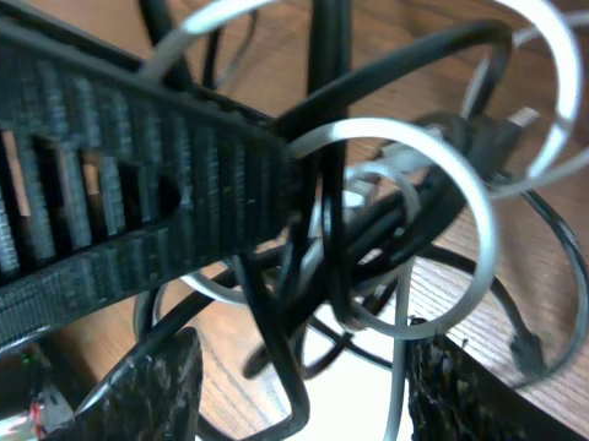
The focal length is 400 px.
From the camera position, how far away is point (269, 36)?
0.947ft

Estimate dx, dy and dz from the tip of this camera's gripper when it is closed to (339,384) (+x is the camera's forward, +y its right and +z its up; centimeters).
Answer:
(15.4, 2.9, -6.8)

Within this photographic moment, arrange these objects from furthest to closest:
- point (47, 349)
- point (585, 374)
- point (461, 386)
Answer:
point (47, 349) > point (585, 374) > point (461, 386)

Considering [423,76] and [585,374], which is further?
[423,76]

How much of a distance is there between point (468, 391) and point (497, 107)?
0.181 metres

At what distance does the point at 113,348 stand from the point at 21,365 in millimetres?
111

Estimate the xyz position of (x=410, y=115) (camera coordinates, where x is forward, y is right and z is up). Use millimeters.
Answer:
(230, 67, 61)

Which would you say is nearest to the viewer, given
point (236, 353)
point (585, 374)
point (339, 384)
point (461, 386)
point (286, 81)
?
point (461, 386)

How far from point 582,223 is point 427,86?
106 millimetres

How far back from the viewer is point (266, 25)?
0.290m

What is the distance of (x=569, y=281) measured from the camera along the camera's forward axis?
0.614ft

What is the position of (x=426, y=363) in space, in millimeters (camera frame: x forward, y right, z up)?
(81, 27, -29)

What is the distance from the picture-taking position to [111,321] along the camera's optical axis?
0.388 meters

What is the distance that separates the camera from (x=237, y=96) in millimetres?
303

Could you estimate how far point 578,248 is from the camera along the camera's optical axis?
0.609 feet

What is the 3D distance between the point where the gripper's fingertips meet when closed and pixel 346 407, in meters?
0.175

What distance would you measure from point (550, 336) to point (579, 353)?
0.013 metres

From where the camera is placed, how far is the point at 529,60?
19.9 cm

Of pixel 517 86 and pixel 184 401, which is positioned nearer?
pixel 184 401

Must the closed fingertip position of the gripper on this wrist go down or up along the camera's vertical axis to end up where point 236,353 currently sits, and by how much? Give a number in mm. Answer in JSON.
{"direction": "down", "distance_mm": 65}

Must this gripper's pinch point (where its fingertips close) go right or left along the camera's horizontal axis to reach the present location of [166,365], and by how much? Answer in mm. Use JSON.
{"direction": "left", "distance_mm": 23}

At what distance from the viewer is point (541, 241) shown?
0.194 m

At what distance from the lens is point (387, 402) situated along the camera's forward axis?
233 millimetres

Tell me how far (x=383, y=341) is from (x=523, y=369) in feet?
0.237

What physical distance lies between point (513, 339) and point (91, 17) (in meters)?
0.482

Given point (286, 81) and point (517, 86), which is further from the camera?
point (286, 81)

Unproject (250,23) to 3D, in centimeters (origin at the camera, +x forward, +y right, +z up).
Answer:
(29.8, -3.3, 14.8)
